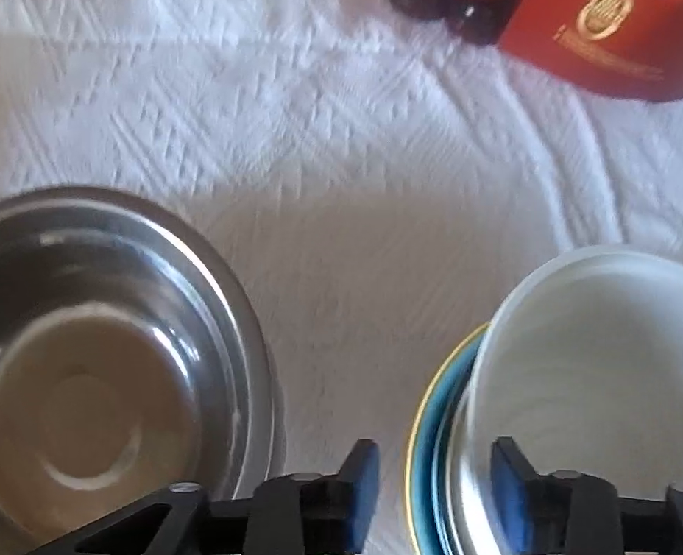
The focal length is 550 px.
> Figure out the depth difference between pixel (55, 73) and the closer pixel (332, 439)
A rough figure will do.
~56 millimeters
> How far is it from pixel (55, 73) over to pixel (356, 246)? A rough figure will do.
~224 millimeters
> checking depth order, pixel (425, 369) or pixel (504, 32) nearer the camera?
Pixel (425, 369)
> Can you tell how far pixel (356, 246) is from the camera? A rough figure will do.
~288 millimeters
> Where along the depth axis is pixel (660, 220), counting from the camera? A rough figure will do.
~334 millimeters
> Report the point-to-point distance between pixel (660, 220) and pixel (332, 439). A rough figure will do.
~268 millimeters
